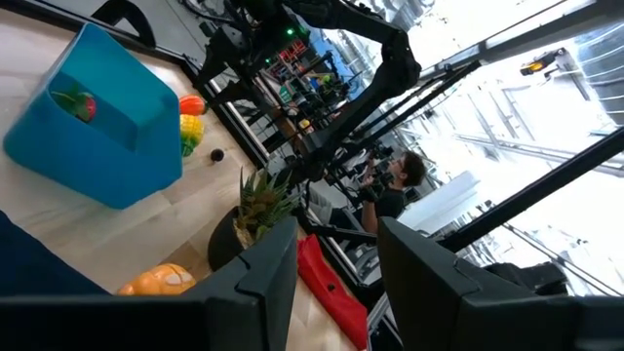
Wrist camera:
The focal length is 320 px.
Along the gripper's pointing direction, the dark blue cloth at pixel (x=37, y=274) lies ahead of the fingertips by 75 millimeters.
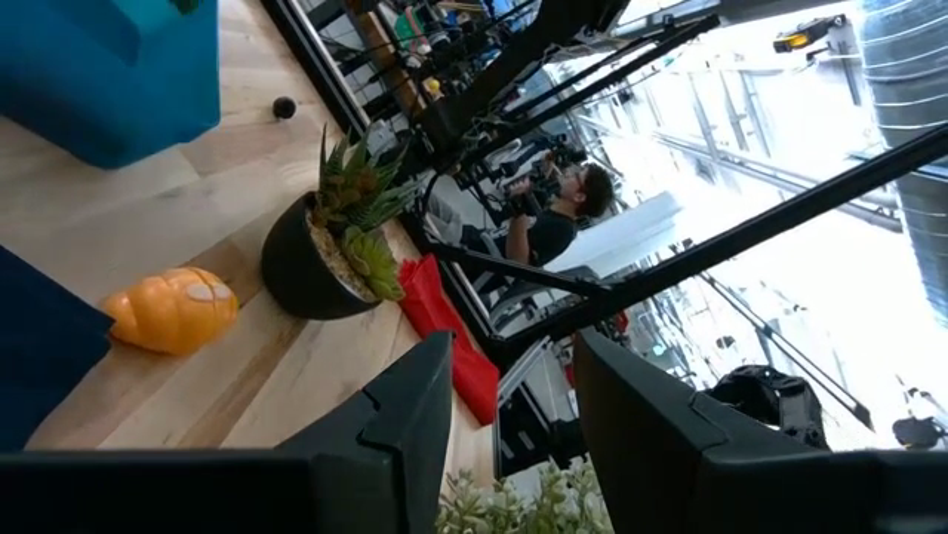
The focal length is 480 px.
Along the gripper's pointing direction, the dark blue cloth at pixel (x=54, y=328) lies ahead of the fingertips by 79 millimeters.
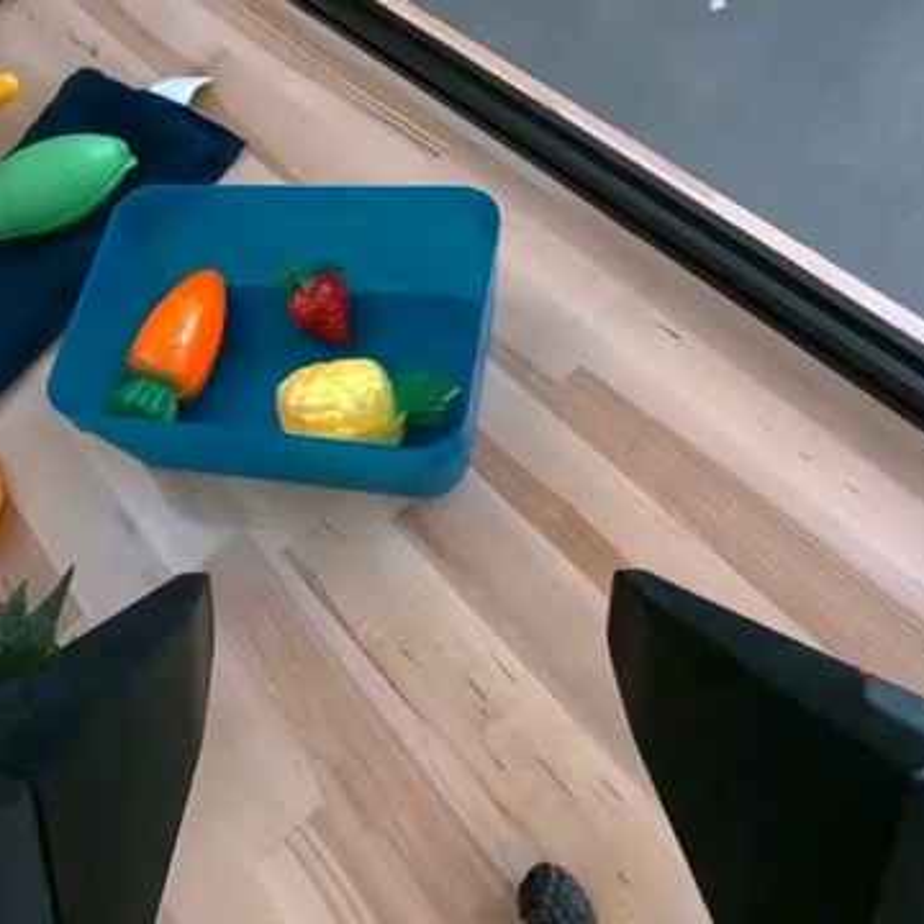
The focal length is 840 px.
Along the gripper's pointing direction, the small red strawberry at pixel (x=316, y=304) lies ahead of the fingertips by 302 millimeters.
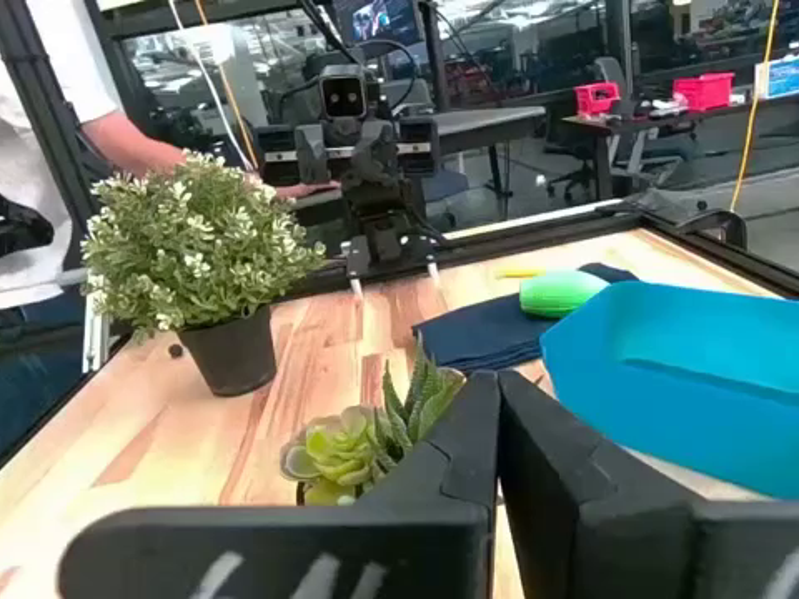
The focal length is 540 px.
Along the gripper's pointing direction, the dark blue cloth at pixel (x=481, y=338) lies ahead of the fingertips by 372 millimeters.
